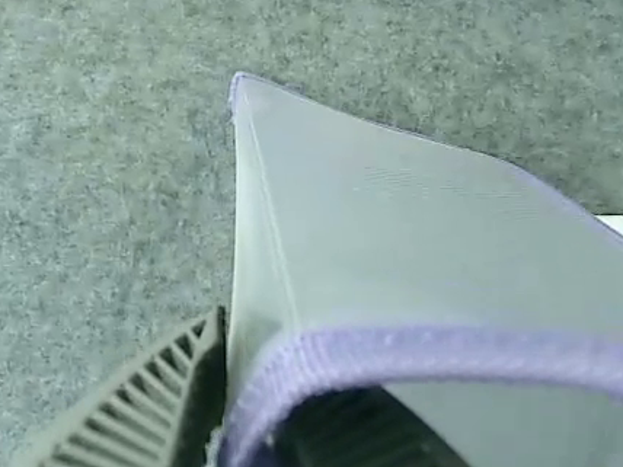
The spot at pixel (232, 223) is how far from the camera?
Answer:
286 millimeters.
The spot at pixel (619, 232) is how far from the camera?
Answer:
273 millimeters.
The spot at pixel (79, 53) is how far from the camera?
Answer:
296 millimeters.
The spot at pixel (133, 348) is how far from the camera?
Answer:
271 millimeters.
